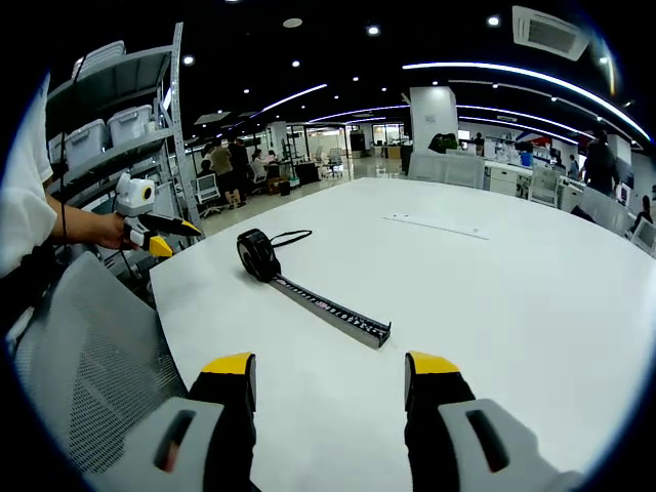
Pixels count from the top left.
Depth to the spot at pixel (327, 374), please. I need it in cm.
20.3 cm.
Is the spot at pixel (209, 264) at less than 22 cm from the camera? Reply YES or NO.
NO.
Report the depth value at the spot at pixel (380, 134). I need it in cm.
513.1 cm.
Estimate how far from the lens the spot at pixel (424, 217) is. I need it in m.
0.555 m.
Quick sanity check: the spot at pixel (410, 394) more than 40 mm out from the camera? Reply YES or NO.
YES.
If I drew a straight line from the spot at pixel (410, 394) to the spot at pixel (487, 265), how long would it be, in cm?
36.2 cm.
